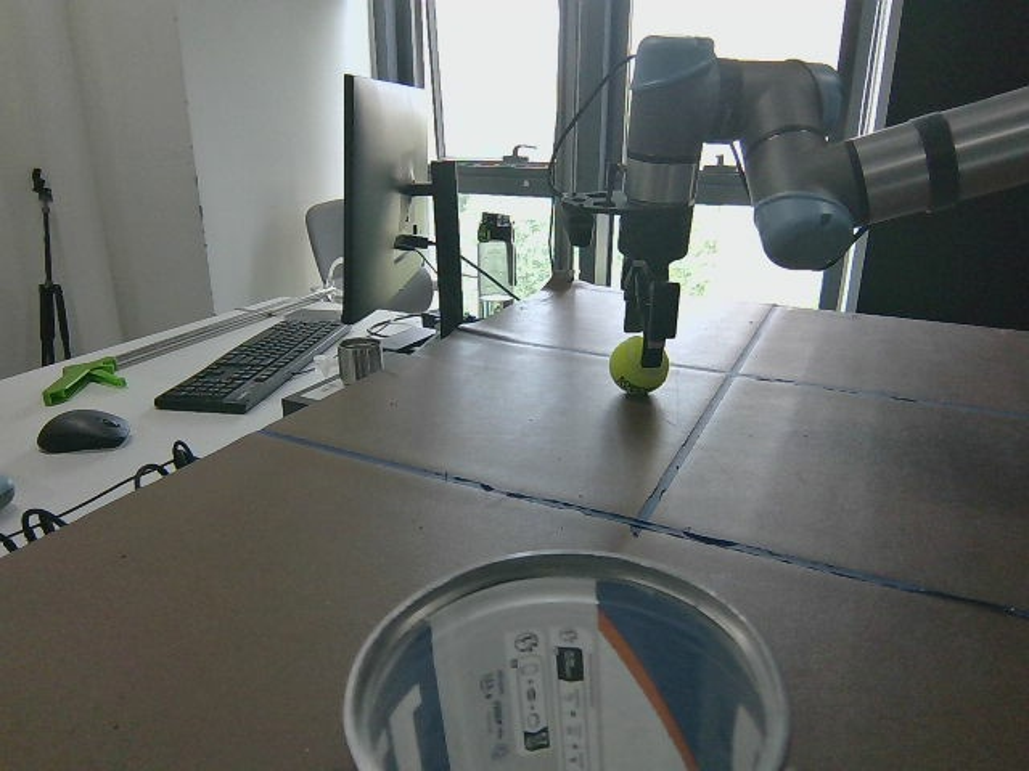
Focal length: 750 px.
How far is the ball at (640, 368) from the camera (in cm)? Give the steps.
True size ≈ 6.7 cm
Opposite edges: (613, 351), (663, 383)
Size in pixels = √((663 - 613)² + (383 - 351)²) = 59 px
Depth = focal length · true size / size in pixels = 750 · 6.7 / 59 = 85.2 cm
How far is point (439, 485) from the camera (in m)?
0.65
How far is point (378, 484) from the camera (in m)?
0.65
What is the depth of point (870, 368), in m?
0.96
